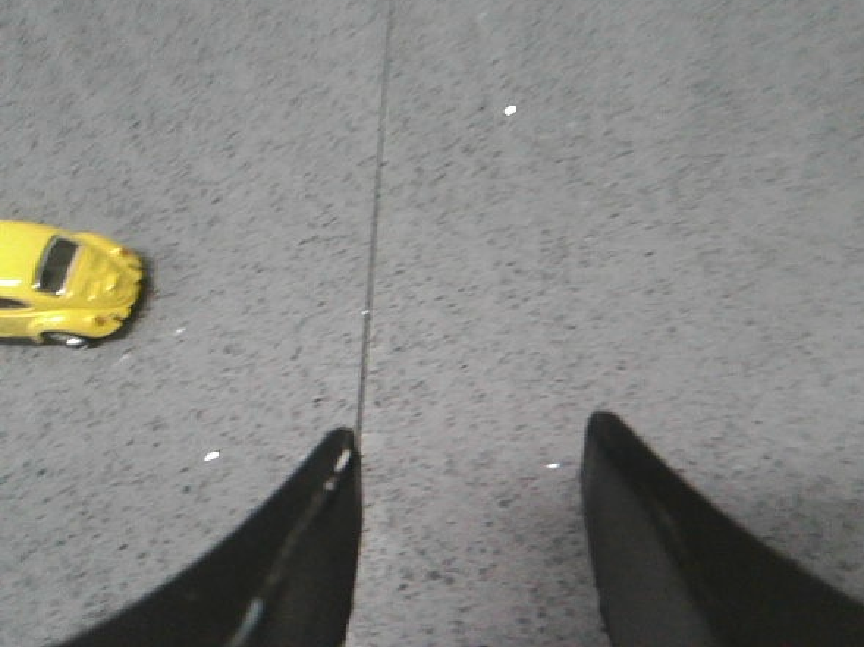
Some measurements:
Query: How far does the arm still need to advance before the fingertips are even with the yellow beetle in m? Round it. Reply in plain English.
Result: Around 0.17 m to go.
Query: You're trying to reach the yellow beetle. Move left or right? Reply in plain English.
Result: Left!
